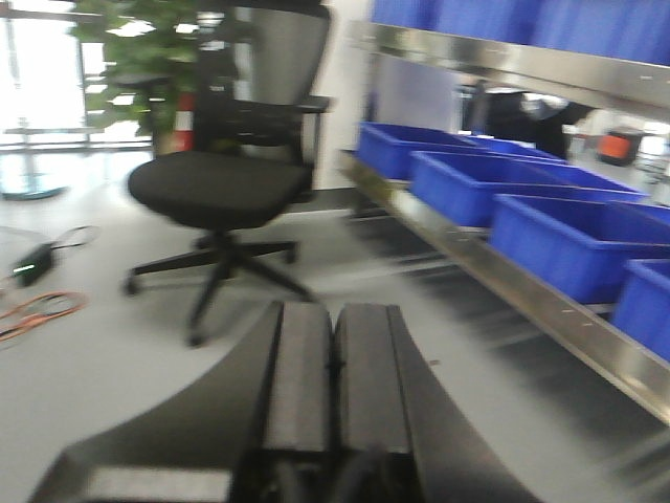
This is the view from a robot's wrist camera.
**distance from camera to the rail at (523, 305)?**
About 4.6 ft.

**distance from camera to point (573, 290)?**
About 4.2 ft.

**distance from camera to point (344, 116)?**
About 8.1 ft.

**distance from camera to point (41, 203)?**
About 8.1 ft.

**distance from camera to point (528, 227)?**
About 4.7 ft.

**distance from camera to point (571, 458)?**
About 4.1 ft.

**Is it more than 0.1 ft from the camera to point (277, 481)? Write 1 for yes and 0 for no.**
1

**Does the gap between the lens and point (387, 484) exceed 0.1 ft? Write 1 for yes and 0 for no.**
1

